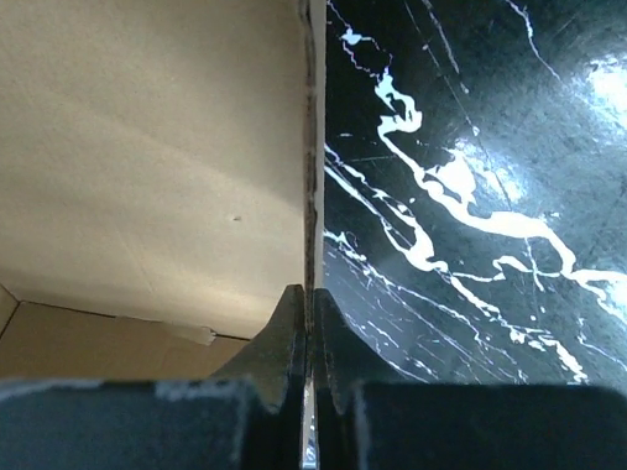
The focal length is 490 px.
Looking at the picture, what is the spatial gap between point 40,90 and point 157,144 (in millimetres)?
39

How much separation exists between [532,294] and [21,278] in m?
0.254

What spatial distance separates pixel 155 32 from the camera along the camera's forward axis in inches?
5.11

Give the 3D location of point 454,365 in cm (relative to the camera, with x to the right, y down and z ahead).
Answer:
(7.7, 7.1, 26.3)

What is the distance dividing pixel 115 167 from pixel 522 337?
0.606 feet

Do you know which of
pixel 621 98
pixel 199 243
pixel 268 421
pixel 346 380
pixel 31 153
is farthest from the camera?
pixel 199 243

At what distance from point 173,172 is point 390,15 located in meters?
0.089

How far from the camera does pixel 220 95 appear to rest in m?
0.142

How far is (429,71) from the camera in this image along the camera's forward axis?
0.148 metres

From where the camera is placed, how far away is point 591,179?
0.146 meters

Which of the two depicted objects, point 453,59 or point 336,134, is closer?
point 453,59

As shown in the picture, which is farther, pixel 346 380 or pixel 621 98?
pixel 621 98

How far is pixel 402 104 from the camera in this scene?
161 millimetres

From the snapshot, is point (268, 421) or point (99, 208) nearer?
point (268, 421)

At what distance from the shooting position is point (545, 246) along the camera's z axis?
17.4 centimetres

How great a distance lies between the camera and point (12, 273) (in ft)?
0.841

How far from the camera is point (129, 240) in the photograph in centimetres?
21.1

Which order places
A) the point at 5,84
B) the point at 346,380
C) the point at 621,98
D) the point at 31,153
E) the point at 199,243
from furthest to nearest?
1. the point at 199,243
2. the point at 31,153
3. the point at 5,84
4. the point at 621,98
5. the point at 346,380

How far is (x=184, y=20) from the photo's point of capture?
0.412 feet

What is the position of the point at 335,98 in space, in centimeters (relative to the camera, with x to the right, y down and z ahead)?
(0.8, -4.9, 17.2)

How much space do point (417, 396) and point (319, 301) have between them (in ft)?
0.321

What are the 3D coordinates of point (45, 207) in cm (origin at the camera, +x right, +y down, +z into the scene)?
(-11.2, -1.2, 20.1)

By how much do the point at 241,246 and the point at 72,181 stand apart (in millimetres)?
69
